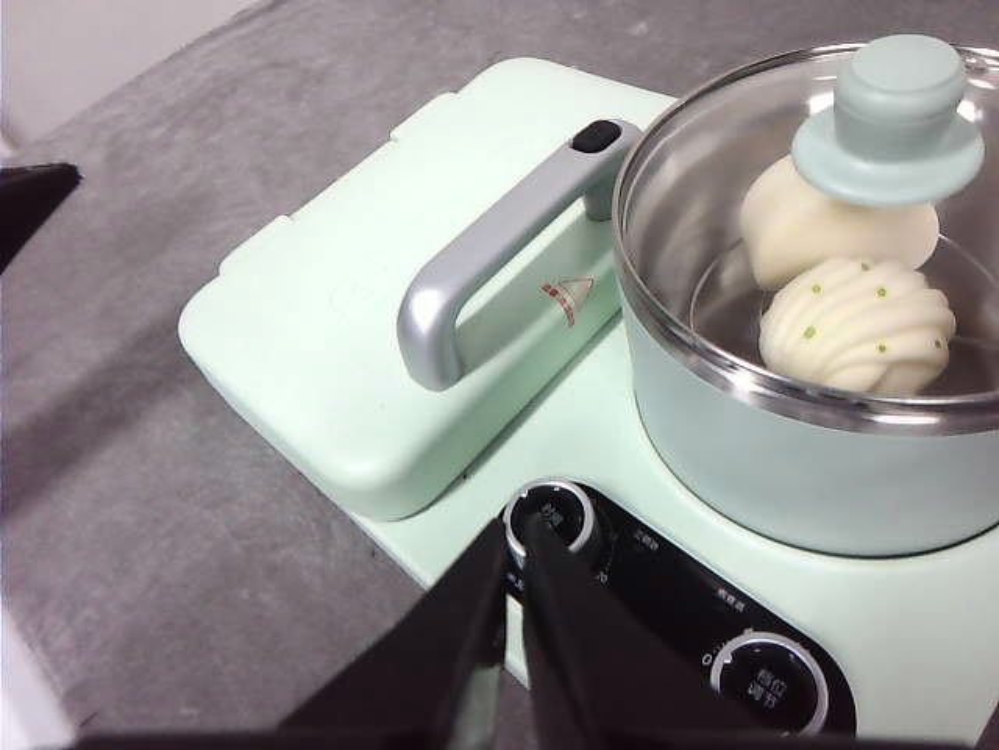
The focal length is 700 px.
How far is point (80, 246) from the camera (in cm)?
54.6
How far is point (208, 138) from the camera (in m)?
0.605
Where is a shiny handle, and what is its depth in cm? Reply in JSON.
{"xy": [500, 258], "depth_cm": 26.4}
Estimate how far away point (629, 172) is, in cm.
24.3
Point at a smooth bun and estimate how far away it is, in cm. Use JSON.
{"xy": [781, 219], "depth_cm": 25.0}
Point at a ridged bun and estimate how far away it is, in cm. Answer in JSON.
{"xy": [856, 325], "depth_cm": 21.6}
